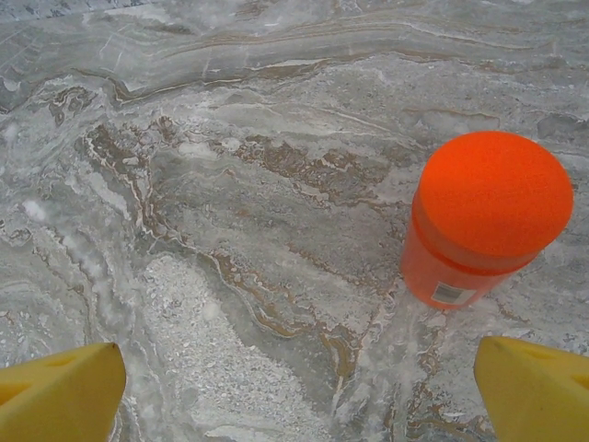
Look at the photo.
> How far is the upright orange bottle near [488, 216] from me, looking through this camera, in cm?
about 12.4cm
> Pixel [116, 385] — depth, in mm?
about 91mm
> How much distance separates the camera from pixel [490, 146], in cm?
about 13.4cm
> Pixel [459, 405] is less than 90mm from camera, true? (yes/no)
no
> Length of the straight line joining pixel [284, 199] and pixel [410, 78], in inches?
about 5.6in
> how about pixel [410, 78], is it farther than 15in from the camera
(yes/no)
no
